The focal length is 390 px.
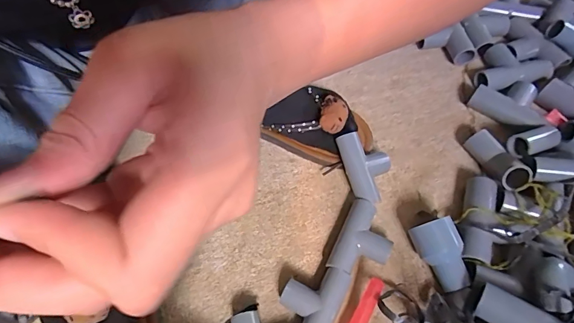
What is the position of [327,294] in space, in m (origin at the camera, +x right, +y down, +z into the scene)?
(0.040, 0.134, 0.404)

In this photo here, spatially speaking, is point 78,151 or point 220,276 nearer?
point 78,151

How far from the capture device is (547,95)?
54.7 cm

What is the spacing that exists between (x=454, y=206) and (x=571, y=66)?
1.032 feet

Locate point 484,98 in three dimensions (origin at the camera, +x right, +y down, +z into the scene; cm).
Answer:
(27.0, -8.7, 54.3)

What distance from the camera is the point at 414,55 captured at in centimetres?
61.6

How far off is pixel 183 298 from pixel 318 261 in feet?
0.51

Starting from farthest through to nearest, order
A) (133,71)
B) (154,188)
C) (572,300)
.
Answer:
(572,300)
(133,71)
(154,188)

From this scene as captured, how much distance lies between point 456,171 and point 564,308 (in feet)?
0.62

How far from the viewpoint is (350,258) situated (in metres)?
0.43

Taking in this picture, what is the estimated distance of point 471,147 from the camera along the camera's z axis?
0.52 metres

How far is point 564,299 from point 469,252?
0.284 ft

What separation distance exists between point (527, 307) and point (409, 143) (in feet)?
0.77

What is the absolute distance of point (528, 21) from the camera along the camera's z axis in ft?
2.06

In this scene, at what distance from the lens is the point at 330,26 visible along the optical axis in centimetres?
16.9

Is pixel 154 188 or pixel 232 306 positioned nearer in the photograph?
pixel 154 188

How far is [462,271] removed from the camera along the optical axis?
0.41 meters

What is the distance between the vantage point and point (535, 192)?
0.45 m

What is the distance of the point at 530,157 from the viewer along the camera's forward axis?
1.508 feet

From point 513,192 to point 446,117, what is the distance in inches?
5.67

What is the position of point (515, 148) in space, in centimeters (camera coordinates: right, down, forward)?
(27.4, -1.7, 48.1)

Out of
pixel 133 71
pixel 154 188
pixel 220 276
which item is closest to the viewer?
pixel 154 188
